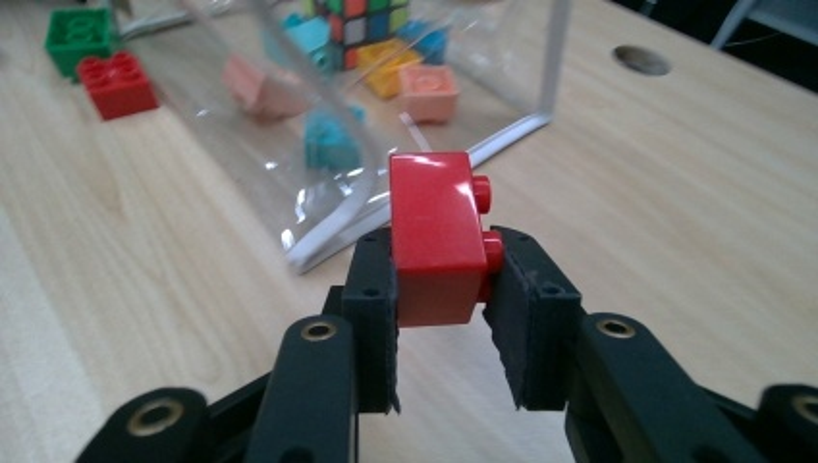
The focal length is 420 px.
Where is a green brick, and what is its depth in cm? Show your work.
Position in the image: (80, 35)
Endpoints: (46, 52), (115, 31)
Span in pixels = √((115 - 46)² + (52 - 31)²) = 72 px
Actual span ≈ 4.1 cm
Distance from the camera = focal length · actual span / span in pixels = 420 · 4.1 / 72 = 23.9 cm
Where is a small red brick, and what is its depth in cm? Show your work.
Position in the image: (118, 83)
Endpoints: (104, 58), (131, 113)
Span in pixels = √((131 - 104)² + (113 - 58)²) = 61 px
Actual span ≈ 3.7 cm
Distance from the camera = focal length · actual span / span in pixels = 420 · 3.7 / 61 = 25.5 cm
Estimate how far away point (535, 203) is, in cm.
24.0
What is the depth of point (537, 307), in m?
0.07
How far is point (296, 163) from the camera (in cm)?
23.8
